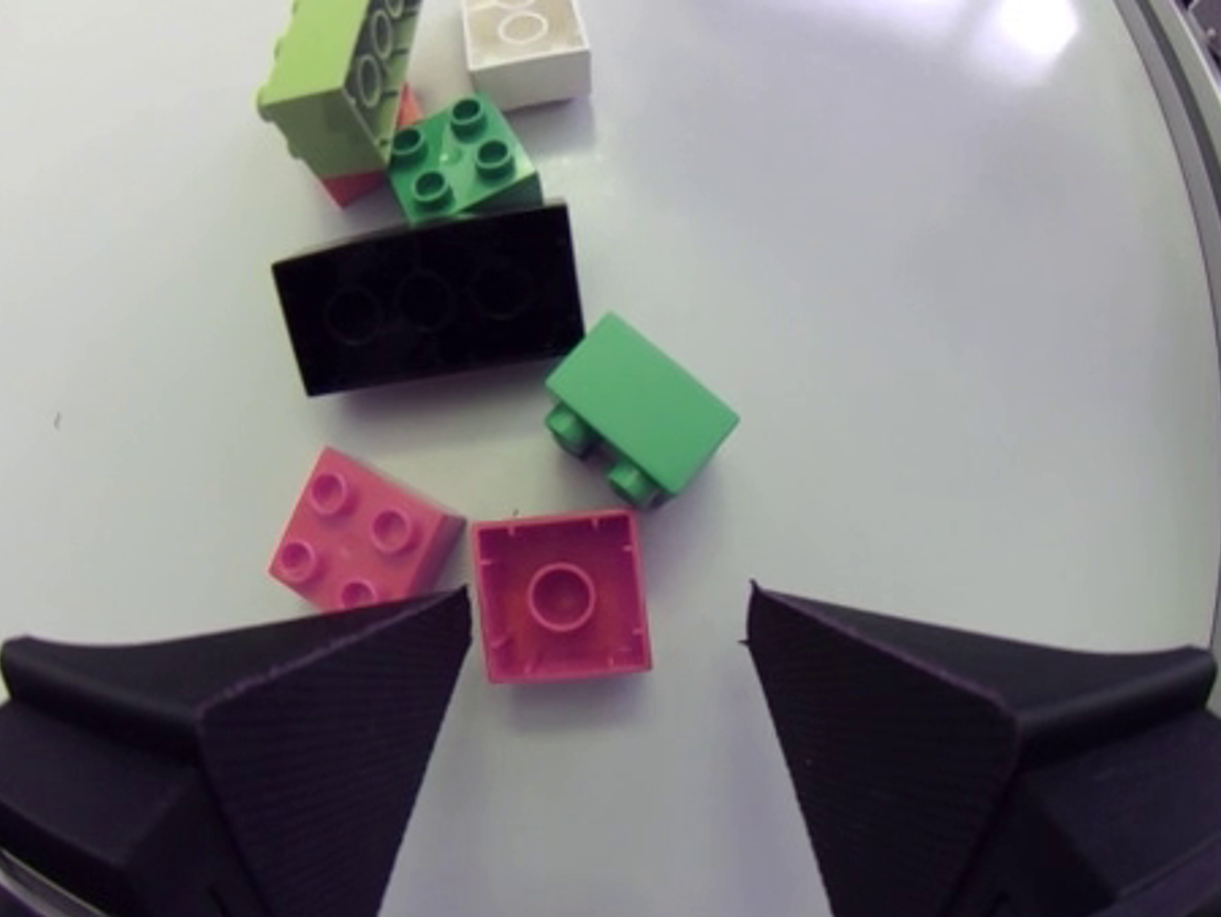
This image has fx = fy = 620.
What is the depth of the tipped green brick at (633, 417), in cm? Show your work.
Actual span ~ 3.1 cm
Edges: (564, 359), (697, 471)
Span in pixels = sqrt((697 - 564)**2 + (471 - 359)**2) = 174 px
Distance = focal length * actual span / span in pixels = 620 * 3.1 / 174 = 11.0 cm
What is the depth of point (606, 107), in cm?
15.5
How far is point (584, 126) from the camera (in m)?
0.154
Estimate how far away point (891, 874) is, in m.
0.062
